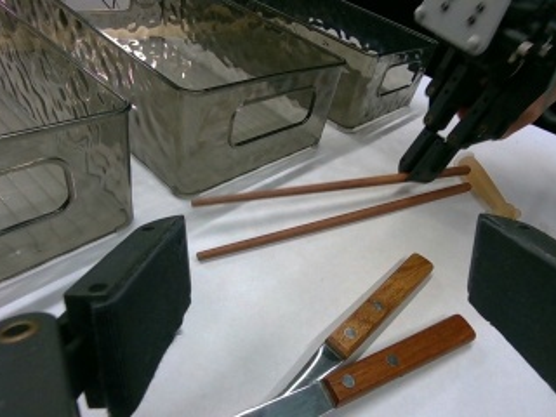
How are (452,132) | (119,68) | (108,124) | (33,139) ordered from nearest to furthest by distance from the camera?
(33,139)
(108,124)
(119,68)
(452,132)

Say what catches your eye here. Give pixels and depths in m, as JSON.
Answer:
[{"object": "chopstick", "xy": [324, 185], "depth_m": 0.280}]

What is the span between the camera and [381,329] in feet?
0.66

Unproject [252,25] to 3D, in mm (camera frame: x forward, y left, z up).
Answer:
(350, 23, 170)

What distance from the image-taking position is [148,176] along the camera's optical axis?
261mm

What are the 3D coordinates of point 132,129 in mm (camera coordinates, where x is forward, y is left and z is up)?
(257, 96, 53)

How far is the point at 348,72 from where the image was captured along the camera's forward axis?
34.0 centimetres

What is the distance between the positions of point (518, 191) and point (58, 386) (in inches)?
15.76

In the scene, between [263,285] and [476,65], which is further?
[476,65]

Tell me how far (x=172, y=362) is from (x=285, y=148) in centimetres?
18.4

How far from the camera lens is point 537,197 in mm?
350

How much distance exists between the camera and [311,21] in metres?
0.51

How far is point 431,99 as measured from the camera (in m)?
0.29

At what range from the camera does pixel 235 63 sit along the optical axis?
38.6 cm

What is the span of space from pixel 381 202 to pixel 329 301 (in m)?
0.11

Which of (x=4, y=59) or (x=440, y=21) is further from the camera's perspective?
(x=4, y=59)

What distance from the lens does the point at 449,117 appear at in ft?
0.92

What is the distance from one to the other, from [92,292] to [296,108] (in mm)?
258
